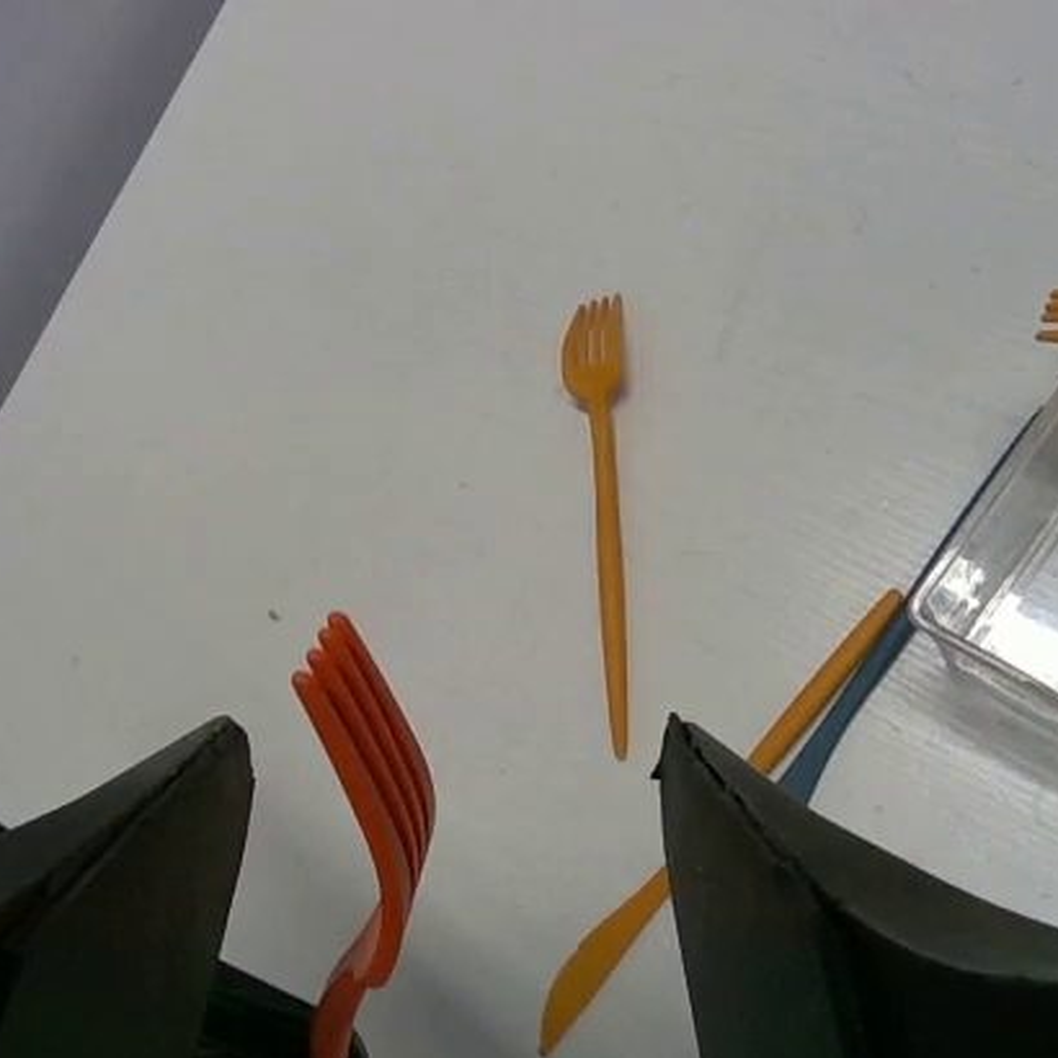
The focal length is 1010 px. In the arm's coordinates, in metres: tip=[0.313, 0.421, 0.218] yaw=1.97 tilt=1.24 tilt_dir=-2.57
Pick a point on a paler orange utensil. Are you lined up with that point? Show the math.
Paler orange utensil: pixel (594, 341)
Going straight down, the gripper lands at: (453, 746)
Error right in the picture ≈ -0.046 m (measured parallel to the ground, though from here the point appears right of the landing spot)
Error up in the picture ≈ 0.192 m
Picture right, in the arm's axes = (cos(yaw), sin(yaw)) = (cos(1.97), sin(1.97)) = (-0.389, 0.921)
Picture up, in the arm's axes = (-sin(yaw), cos(yaw)) = (-0.921, -0.389)
Move = error right × picture right + error up × picture up = -0.046 × (-0.389, 0.921) + 0.192 × (-0.921, -0.389) = (-0.159, -0.117) m
Goal = tip + move = (0.313, 0.421) + (-0.159, -0.117) = (0.154, 0.304) m
Distance to move = √((-0.159)² + (-0.117)²) = 0.197 m
Lined up (within 0.02 m)? 0.197 ≥ 0.02, so no
